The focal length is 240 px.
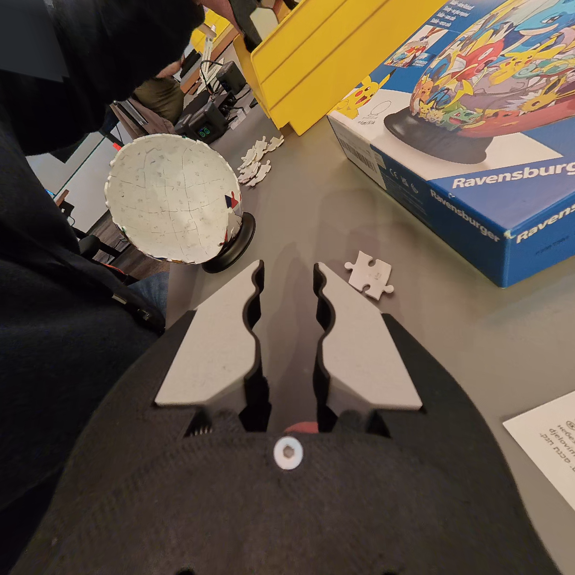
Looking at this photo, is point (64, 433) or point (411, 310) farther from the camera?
point (64, 433)

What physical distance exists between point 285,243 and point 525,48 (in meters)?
0.188

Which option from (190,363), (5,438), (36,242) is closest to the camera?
(190,363)

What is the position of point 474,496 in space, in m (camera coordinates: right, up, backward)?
(0.036, -0.041, -0.047)

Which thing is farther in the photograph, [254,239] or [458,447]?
[254,239]

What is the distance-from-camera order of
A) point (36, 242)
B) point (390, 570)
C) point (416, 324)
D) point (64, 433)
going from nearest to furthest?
point (390, 570) < point (416, 324) < point (64, 433) < point (36, 242)

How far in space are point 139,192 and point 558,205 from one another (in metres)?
0.311

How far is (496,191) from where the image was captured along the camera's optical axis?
0.330 ft

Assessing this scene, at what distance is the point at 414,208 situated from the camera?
16.2 centimetres

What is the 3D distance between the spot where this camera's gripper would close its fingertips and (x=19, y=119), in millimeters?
451

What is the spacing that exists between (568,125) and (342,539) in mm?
158

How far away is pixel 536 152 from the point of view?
0.098 metres

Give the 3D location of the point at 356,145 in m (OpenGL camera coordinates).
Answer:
(0.055, 0.113, -0.191)

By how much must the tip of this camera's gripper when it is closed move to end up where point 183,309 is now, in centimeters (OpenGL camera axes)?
(-12.6, -4.2, -13.9)

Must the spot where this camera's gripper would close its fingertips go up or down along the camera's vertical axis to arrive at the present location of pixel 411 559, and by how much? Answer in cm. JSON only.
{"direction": "down", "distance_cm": 5.7}

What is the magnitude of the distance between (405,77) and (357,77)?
14.5 centimetres

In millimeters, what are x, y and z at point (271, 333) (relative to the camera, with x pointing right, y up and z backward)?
(-13, -38, -197)

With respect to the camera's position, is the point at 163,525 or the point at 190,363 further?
the point at 190,363

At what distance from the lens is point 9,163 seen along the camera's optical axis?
0.728ft

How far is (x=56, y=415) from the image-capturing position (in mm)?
185

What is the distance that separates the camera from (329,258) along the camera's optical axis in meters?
0.200

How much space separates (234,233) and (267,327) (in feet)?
0.366

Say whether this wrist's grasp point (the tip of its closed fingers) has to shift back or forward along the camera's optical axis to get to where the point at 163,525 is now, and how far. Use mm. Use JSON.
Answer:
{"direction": "back", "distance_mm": 112}

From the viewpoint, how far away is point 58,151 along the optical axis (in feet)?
10.765

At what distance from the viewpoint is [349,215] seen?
0.687 feet

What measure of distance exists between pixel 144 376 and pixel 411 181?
15.9cm

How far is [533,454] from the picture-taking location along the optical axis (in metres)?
0.094
